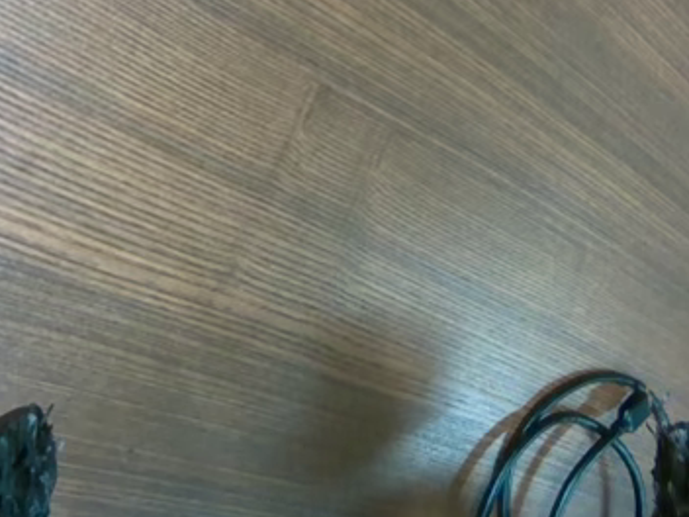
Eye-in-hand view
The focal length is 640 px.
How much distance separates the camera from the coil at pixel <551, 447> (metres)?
0.327
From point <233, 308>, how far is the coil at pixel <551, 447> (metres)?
0.189
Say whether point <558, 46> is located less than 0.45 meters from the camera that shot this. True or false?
true
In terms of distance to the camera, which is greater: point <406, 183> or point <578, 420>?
point <578, 420>
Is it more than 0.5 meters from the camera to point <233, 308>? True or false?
false
